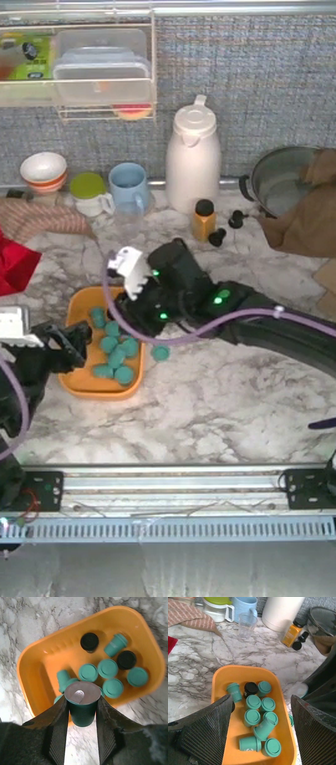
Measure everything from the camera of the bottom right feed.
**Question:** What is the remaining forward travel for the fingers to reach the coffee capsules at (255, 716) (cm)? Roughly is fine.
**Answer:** About 6 cm, forward only.

